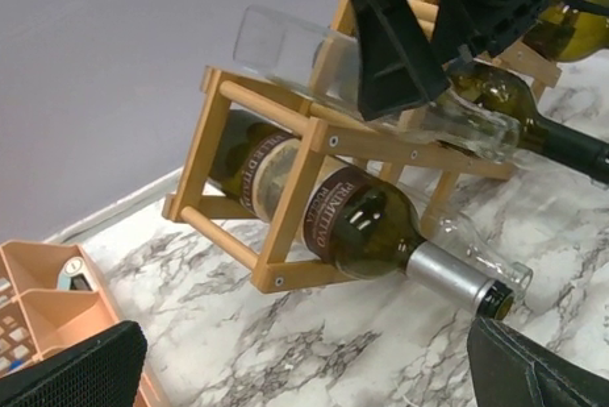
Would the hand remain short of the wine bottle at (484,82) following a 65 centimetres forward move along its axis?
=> No
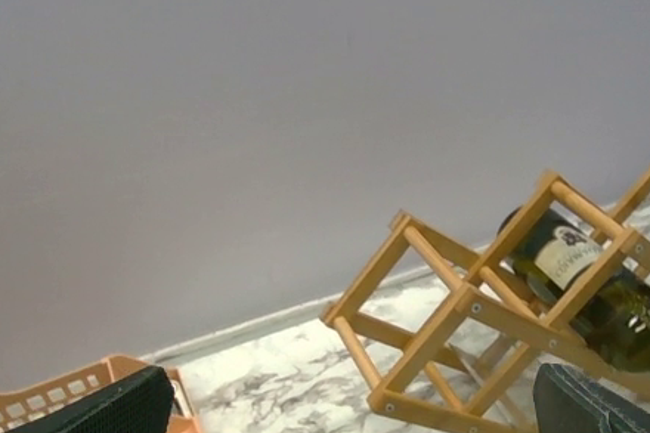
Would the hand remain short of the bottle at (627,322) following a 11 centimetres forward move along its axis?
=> Yes
